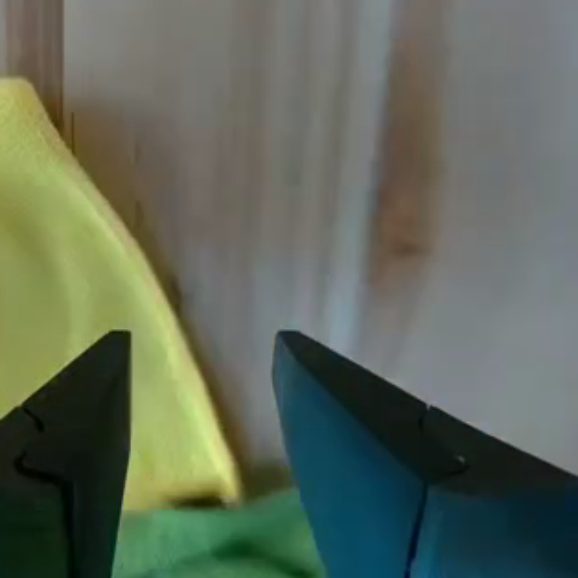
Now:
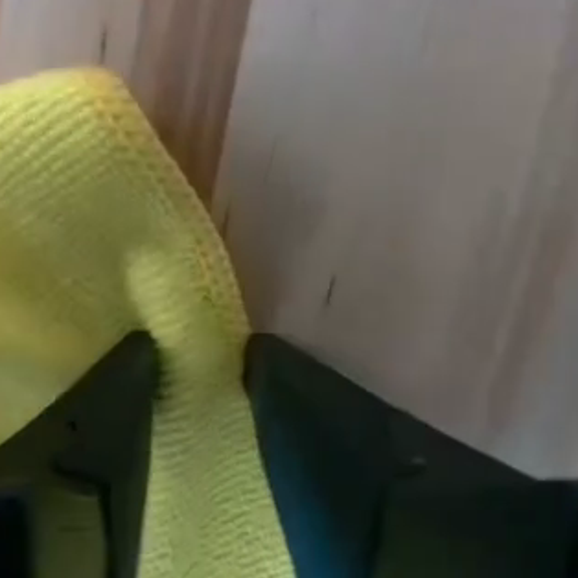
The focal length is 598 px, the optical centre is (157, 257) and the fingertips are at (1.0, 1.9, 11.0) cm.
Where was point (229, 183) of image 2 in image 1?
[68, 106]
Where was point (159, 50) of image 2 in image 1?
[19, 26]
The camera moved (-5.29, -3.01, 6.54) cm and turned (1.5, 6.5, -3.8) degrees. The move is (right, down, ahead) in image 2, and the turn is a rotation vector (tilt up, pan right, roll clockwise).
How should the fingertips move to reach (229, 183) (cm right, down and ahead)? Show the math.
In image 1: (68, 106)
Lens distortion: small
Without the rotation = (68, 106) rotated by (-1.5, -6.5, 3.8) degrees = (8, 111)
Disparity in x = 8 - 229 = -221 px
Pixels from centre = 8 - 157 = -149 px
Depth = (focal length * move right - pixels from centre * move ahead) / disparity = (598 * (-5.29) - (-149) * 6.54) / (-221) = (-3163.42 - (-974.46)) / (-221) = -2188.96 / (-221) = 9.9 cm
Right of the camera = (x - centre x) * depth / focal length = (229 - 157) * 9.9 / 598 = 1.2 cm
Down from the camera = (y - centre y) * depth / focal length = (183 - 257) * 9.9 / 598 = -1.2 cm
Offset = (right, down, depth) - fingertips = (1.2, -1.2, 9.9) - (1.0, 1.9, 11.0) = (0.2, -3.1, -1.1) cm
Between the fingers? no
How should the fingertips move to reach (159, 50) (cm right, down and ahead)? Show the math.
In image 1: (19, 26)
Lens distortion: small
Without the rotation = (19, 26) rotated by (-1.5, -6.5, 3.8) degrees = (-37, 26)
Disparity in x = -37 - 159 = -196 px
Pixels from centre = -37 - 157 = -194 px
Depth = (focal length * move right - pixels from centre * move ahead) / disparity = (598 * (-5.29) - (-194) * 6.54) / (-196) = (-3163.42 - (-1268.76)) / (-196) = -1894.66 / (-196) = 9.7 cm
Right of the camera = (x - centre x) * depth / focal length = (159 - 157) * 9.7 / 598 = 0.0 cm
Down from the camera = (y - centre y) * depth / focal length = (50 - 257) * 9.7 / 598 = -3.4 cm
Offset = (right, down, depth) - fingertips = (0.0, -3.4, 9.7) - (1.0, 1.9, 11.0) = (-1.0, -5.3, -1.3) cm
Between the fingers? no
